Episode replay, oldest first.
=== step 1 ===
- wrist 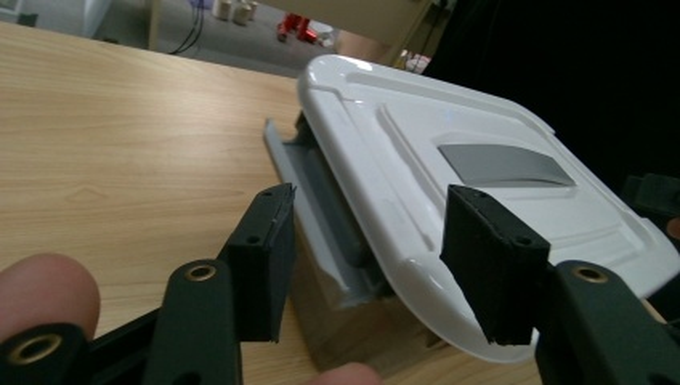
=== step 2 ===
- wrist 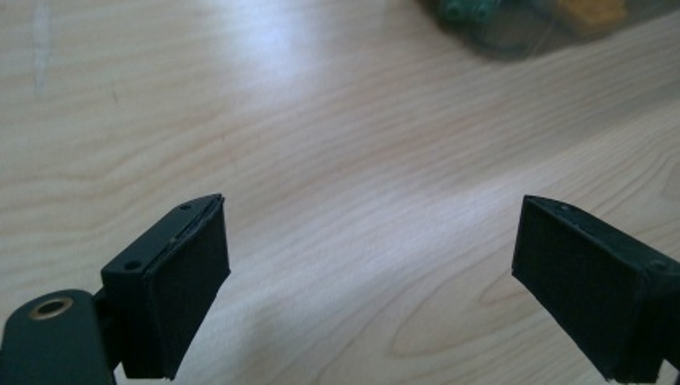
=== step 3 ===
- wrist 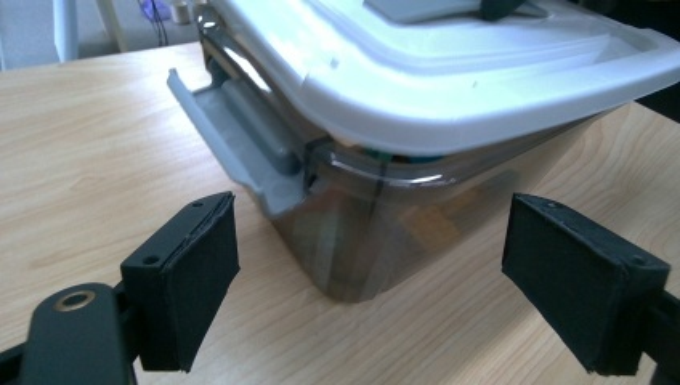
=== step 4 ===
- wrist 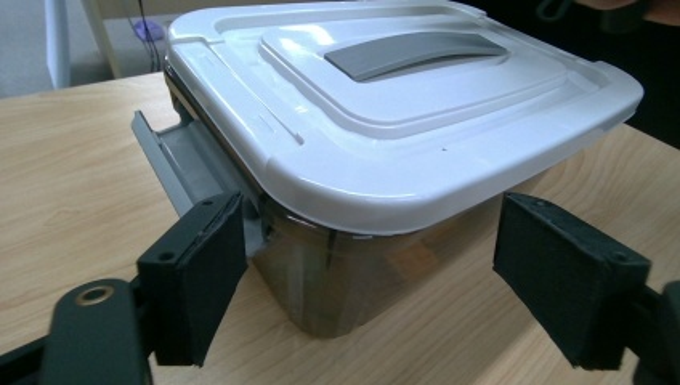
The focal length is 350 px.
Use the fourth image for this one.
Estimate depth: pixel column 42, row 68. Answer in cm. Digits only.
155.1
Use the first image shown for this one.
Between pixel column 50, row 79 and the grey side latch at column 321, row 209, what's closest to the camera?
grey side latch at column 321, row 209
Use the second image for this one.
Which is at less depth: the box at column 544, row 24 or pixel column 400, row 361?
pixel column 400, row 361
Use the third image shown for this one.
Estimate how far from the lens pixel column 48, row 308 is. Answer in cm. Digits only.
5.9
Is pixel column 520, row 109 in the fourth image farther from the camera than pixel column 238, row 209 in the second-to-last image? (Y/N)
N
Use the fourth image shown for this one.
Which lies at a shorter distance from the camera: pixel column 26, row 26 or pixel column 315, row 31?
pixel column 315, row 31
